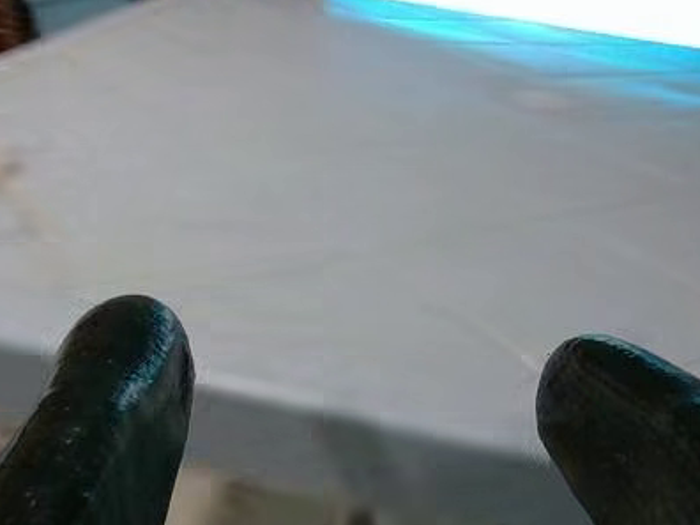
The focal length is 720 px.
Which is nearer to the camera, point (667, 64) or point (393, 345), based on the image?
point (393, 345)

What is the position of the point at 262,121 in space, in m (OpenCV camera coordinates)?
(-0.050, -0.079, 0.414)

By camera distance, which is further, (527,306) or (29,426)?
(527,306)

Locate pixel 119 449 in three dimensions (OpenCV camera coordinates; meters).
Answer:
(-0.022, 0.018, 0.068)

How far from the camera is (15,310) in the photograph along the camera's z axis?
8.88 inches

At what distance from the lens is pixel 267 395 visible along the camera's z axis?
21.8 centimetres

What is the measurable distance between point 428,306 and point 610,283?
0.084m

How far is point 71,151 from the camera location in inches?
13.46

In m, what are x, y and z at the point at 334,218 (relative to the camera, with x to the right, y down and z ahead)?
(-0.007, -0.019, 0.315)

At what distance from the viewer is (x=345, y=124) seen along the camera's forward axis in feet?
1.399

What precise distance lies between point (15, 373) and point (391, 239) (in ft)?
0.508

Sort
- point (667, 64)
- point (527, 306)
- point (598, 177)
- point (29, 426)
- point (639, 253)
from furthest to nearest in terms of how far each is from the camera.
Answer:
point (667, 64) → point (598, 177) → point (639, 253) → point (527, 306) → point (29, 426)

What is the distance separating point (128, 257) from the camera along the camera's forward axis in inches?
10.40

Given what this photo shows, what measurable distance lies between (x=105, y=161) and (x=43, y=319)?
0.131m

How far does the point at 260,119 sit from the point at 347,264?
0.543 feet

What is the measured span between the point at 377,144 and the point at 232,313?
0.635 ft

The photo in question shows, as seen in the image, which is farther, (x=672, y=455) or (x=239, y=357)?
(x=239, y=357)

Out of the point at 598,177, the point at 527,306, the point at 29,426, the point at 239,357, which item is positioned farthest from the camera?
the point at 598,177

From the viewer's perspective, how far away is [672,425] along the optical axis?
0.075 meters

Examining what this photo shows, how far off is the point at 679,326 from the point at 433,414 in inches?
4.58

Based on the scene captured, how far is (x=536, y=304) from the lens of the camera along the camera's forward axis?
0.894 ft

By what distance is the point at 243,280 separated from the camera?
261 millimetres

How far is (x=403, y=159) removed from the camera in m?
0.389
